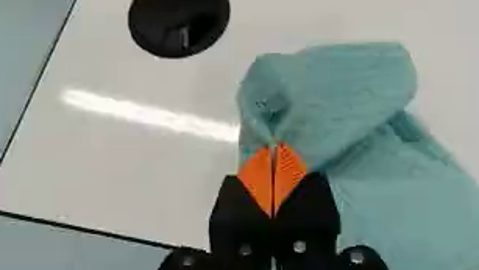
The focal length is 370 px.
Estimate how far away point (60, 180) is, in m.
0.273
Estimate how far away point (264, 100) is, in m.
0.205
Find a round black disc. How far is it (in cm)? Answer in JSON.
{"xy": [178, 16], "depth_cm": 32.5}
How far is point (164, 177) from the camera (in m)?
0.274
